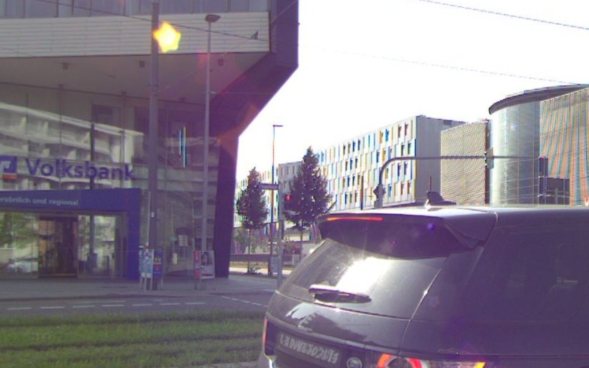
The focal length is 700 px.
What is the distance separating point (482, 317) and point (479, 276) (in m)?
0.15

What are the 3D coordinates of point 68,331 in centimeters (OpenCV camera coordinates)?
(-325, 210, 1065)

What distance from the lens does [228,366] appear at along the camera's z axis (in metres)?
7.60

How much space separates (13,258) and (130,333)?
24.1 meters

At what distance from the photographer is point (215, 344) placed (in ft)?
30.7

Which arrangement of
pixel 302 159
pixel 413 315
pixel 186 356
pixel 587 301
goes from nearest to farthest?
pixel 413 315, pixel 587 301, pixel 186 356, pixel 302 159

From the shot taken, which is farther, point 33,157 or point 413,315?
point 33,157

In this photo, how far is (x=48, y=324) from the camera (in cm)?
1244

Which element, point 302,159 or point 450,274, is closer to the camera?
point 450,274

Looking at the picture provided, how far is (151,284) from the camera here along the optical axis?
23.1 meters

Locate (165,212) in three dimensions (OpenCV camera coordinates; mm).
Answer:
(-6976, 1614, 39999)

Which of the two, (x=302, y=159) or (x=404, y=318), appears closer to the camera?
(x=404, y=318)

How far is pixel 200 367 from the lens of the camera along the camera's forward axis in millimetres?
7868

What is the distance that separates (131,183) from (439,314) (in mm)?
30947

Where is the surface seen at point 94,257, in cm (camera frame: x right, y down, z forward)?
(-1022, 378, 3801)

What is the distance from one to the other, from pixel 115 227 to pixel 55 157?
4.38 meters

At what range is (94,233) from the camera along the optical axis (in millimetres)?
38176

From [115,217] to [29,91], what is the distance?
6.64 m

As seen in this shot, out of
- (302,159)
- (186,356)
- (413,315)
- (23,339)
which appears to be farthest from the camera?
(302,159)

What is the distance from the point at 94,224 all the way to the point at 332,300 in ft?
122

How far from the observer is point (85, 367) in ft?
26.0

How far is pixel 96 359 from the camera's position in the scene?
8.31 meters

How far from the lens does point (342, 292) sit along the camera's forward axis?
2.57 m
